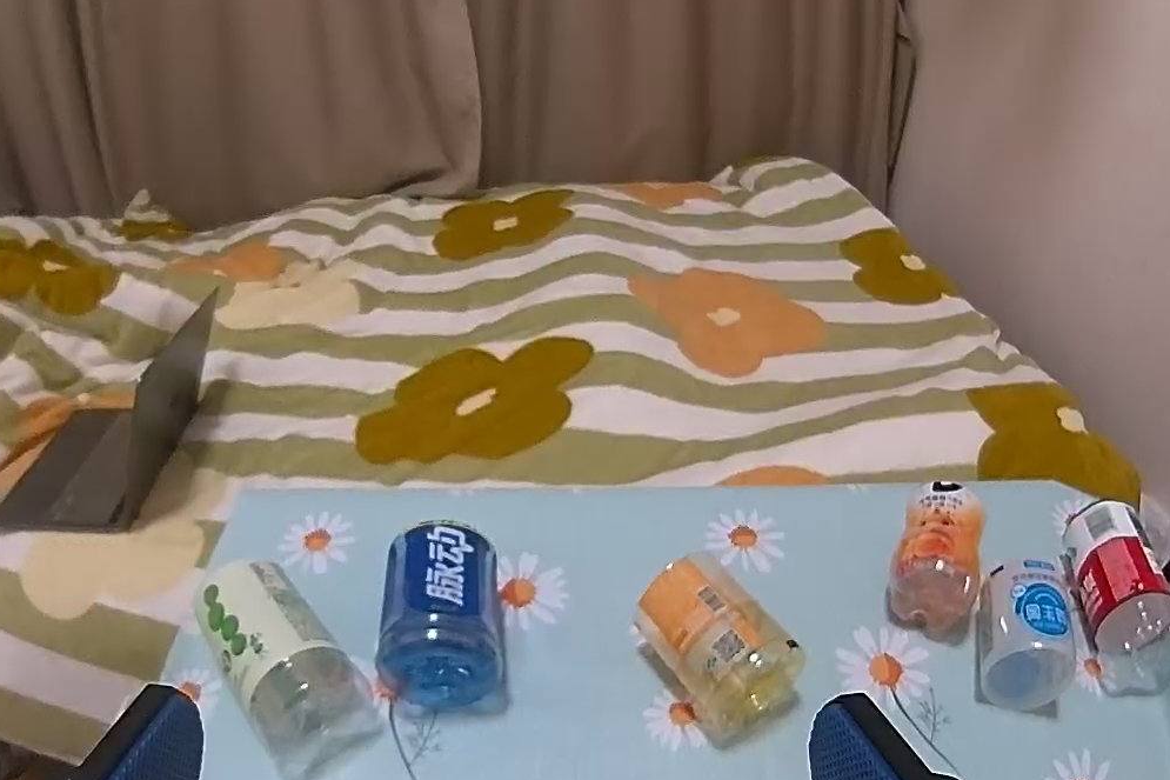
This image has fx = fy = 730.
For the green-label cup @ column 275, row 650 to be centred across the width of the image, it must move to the right.
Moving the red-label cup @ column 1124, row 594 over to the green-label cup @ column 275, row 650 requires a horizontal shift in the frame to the left.
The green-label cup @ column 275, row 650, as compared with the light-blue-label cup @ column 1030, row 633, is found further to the left in the image.
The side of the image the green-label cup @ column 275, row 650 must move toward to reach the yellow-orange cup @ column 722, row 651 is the right.
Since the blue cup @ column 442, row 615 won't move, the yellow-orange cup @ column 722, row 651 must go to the left in the image to meet it.
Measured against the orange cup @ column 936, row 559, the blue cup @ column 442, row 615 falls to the left in the image.
